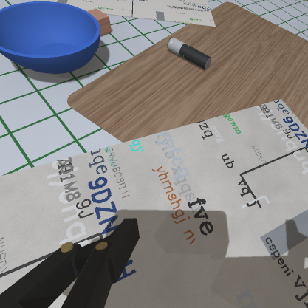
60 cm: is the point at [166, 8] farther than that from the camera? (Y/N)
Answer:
N
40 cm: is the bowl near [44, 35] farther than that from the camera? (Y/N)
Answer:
N
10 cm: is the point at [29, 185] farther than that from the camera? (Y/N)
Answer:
Y
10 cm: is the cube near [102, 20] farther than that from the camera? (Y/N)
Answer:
Y
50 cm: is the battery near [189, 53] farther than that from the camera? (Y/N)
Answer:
N
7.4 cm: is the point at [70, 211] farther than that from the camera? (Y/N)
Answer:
Y
